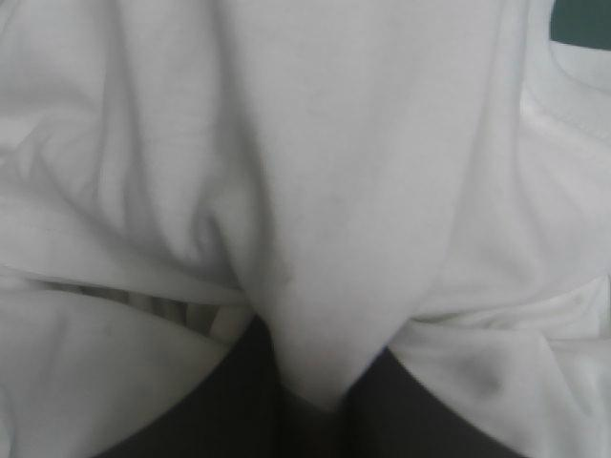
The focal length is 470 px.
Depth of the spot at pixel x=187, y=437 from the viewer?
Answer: 6.3 centimeters
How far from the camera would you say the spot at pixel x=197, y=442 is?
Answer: 6.1 centimeters
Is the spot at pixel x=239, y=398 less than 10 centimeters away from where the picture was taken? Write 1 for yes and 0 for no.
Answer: 1
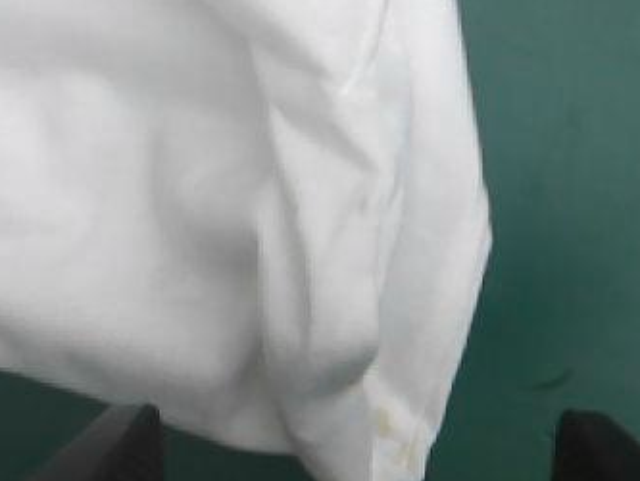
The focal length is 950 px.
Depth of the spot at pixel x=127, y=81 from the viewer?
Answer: 16.8 centimeters
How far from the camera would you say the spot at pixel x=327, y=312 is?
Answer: 13.6 centimeters
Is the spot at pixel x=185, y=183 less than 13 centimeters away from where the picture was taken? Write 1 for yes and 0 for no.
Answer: 0
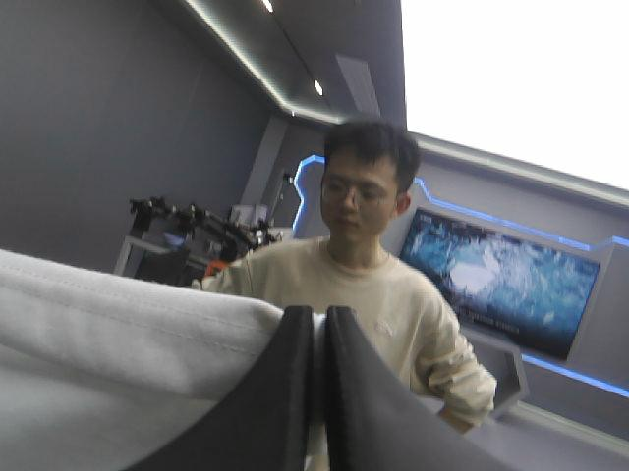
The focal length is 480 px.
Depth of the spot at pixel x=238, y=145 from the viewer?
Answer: 573.3 centimeters
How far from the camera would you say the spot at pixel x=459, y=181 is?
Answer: 565.6 centimeters
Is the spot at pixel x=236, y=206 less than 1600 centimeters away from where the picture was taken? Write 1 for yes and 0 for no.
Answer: 1
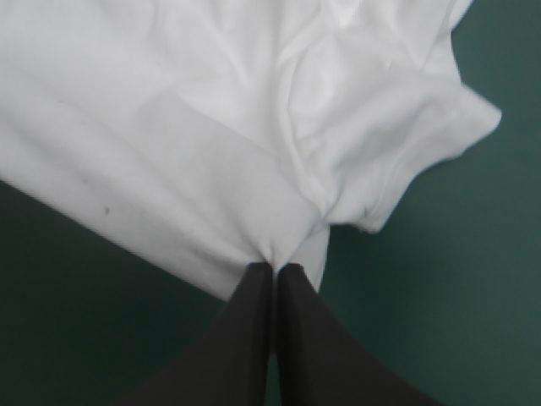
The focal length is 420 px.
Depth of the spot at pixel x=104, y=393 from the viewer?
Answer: 26.8 centimeters
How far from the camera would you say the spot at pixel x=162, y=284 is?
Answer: 25.7 centimeters
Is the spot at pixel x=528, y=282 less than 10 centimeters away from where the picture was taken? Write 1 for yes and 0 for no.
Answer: 0
